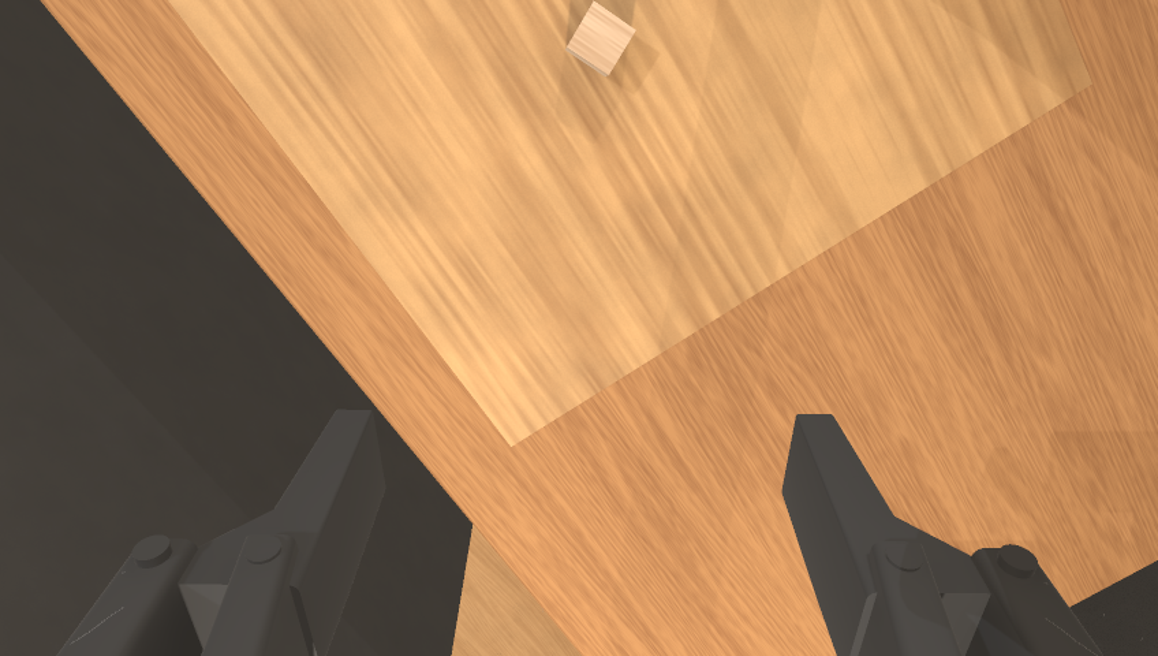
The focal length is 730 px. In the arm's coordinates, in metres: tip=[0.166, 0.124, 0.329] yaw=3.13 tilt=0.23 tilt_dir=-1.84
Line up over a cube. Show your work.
Cube: pixel (600, 38)
Where the gripper would land: (556, 215)
Error right in the picture ≈ 0.022 m
Error up in the picture ≈ 0.089 m
Picture right, in the arm's axes = (cos(yaw), sin(yaw)) = (cos(3.13), sin(3.13)) = (-1.000, 0.012)
Picture up, in the arm's axes = (-sin(yaw), cos(yaw)) = (-0.012, -1.000)
Move = error right × picture right + error up × picture up = 0.022 × (-1.000, 0.012) + 0.089 × (-0.012, -1.000) = (-0.023, -0.089) m
Goal = tip + move = (0.166, 0.124) + (-0.023, -0.089) = (0.143, 0.035) m
Length of the move = √((-0.023)² + (-0.089)²) = 0.092 m
Lined up before moving (within 0.02 m)? 0.092 ≥ 0.02, so no
